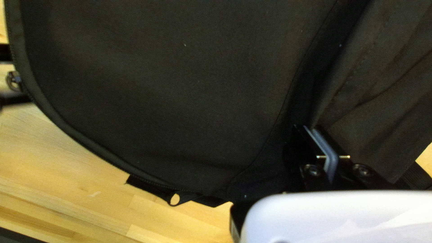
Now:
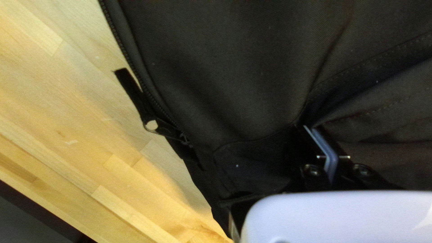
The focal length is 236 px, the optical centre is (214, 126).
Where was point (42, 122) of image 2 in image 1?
[65, 183]
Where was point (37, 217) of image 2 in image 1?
out of view
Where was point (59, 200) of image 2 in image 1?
out of view
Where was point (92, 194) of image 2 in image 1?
[126, 234]
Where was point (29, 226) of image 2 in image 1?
out of view
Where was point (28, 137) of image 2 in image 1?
[58, 200]
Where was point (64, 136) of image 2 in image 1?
[87, 190]
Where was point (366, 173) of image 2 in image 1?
on the gripper
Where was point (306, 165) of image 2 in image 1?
on the gripper
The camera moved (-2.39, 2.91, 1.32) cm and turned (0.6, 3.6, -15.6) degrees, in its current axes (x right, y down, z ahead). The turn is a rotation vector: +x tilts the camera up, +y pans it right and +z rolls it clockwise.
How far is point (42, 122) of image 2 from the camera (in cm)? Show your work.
In image 1: (65, 183)
Lens distortion: small
Corrected for the turn = (65, 183) rotated by (-0.6, -3.6, 15.6) degrees = (32, 142)
Shift in y = 142 - 122 = 20 px
Pixels from centre = 142 - 126 = 16 px
Depth = (focal length * move down - pixels from centre * move ahead) / shift = (236 * 2.91 - 16 * 1.32) / 20 = (686.76 - 21.12) / 20 = 665.64 / 20 = 33.3 cm
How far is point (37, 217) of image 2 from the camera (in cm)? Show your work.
In image 1: out of view, so can't triangulate
Depth ~ 51.1 cm
